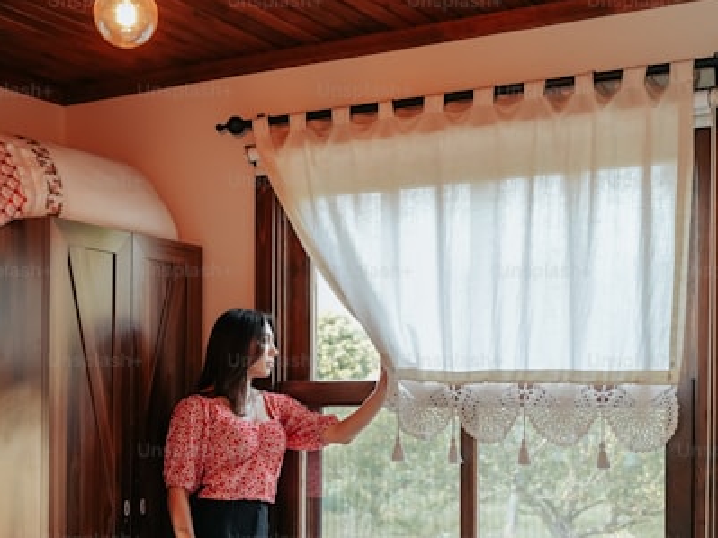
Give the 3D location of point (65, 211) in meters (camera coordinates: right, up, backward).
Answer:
(-0.92, 0.18, -3.58)

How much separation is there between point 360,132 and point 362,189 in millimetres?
189

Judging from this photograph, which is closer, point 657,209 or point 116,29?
point 116,29

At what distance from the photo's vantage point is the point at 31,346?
3412 mm

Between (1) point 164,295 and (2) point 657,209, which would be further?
(1) point 164,295

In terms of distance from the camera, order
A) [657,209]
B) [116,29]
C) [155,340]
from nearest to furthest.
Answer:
[116,29], [657,209], [155,340]

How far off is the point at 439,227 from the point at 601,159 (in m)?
0.53

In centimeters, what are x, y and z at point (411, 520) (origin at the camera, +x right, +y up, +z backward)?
(17, -82, -358)

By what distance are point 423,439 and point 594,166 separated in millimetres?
994

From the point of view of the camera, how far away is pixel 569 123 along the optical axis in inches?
131

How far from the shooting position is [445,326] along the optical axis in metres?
3.44

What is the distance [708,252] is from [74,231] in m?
1.90

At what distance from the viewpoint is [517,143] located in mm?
3400

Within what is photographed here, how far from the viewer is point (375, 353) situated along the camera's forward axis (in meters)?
3.73

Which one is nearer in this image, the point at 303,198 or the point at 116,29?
the point at 116,29

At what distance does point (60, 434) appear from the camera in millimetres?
3382

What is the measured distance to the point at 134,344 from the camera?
3.70 metres

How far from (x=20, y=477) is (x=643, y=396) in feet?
6.16

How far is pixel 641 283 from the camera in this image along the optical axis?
10.4ft

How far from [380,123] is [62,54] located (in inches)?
46.7

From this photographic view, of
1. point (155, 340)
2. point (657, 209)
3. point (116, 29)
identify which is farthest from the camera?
point (155, 340)

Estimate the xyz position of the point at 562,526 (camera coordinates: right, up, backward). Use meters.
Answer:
(0.61, -0.78, -3.32)

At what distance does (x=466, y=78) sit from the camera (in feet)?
11.9
